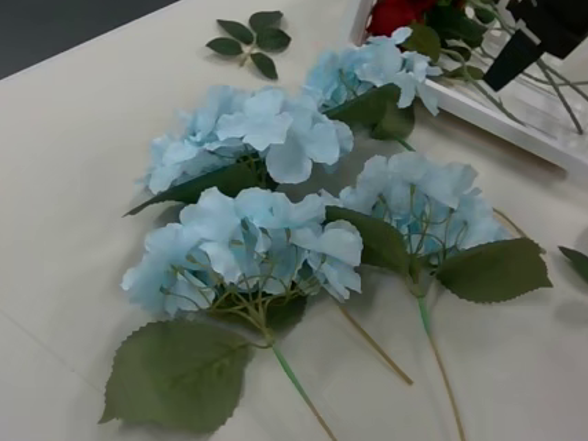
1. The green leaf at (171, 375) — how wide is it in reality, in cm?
About 9.0 centimeters.
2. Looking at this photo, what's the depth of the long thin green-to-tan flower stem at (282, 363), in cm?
Depth: 40.1 centimeters.
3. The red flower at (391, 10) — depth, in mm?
The camera is 682 millimeters from the red flower at (391, 10).
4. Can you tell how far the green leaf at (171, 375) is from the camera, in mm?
It's 357 millimeters away.
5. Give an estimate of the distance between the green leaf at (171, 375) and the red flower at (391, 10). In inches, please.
Approximately 20.4 inches.
